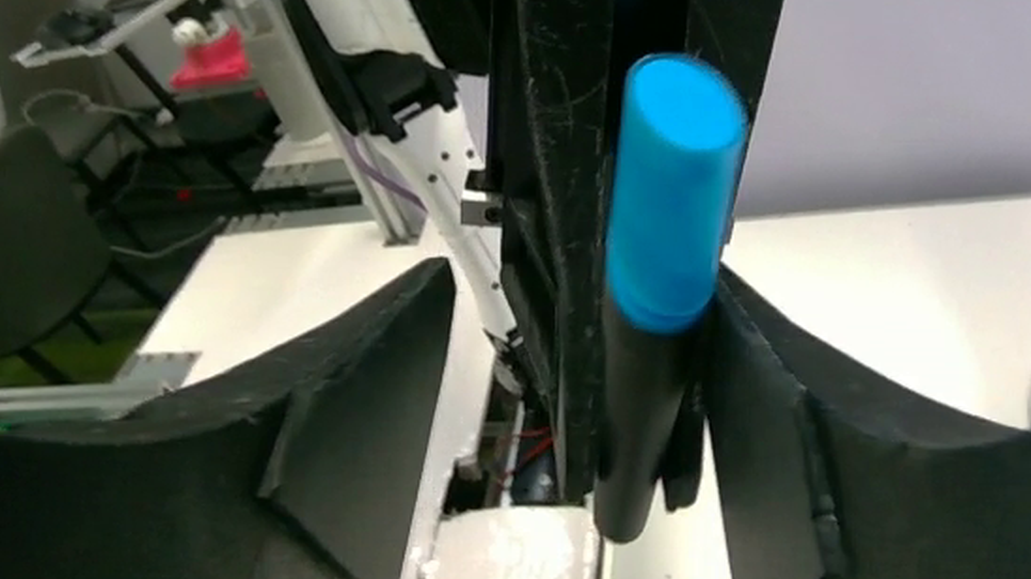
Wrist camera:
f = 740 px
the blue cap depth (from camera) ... 0.098 meters
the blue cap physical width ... 0.017 meters
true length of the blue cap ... 0.042 meters
